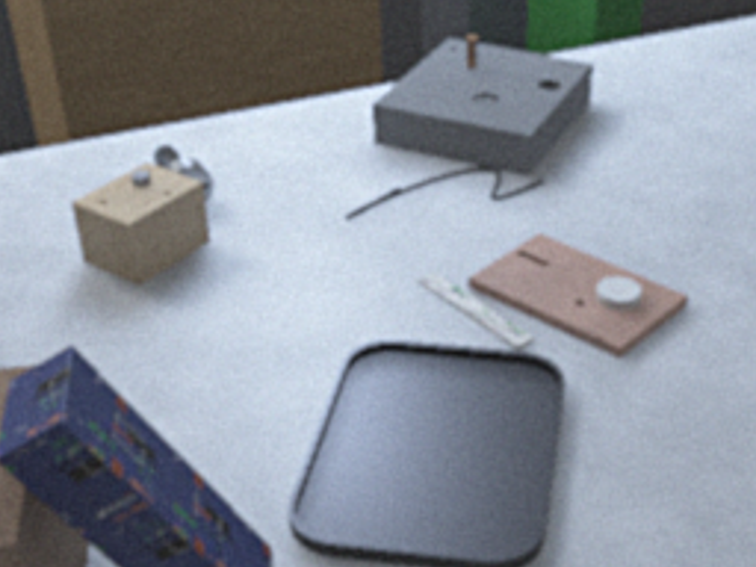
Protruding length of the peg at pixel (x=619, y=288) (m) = 0.008
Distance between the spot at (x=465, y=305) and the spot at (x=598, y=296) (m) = 0.093
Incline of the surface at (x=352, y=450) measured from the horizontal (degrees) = 0
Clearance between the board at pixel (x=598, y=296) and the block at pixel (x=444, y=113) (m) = 0.107
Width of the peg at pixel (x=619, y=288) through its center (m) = 0.031
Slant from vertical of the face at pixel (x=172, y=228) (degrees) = 0
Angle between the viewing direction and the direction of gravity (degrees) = 57
